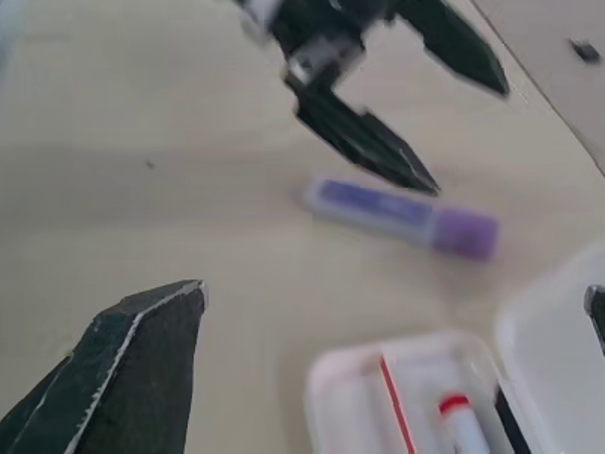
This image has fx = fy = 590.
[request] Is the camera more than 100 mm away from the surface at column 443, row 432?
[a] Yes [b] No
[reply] a
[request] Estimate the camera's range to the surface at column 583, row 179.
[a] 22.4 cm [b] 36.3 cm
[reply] b
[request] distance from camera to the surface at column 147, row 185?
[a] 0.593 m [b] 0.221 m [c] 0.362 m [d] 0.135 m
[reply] c
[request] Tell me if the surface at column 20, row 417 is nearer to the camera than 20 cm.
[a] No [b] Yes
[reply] b
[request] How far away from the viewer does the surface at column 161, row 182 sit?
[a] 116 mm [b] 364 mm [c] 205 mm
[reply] b
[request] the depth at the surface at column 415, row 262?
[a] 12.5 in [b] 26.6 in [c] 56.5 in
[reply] a
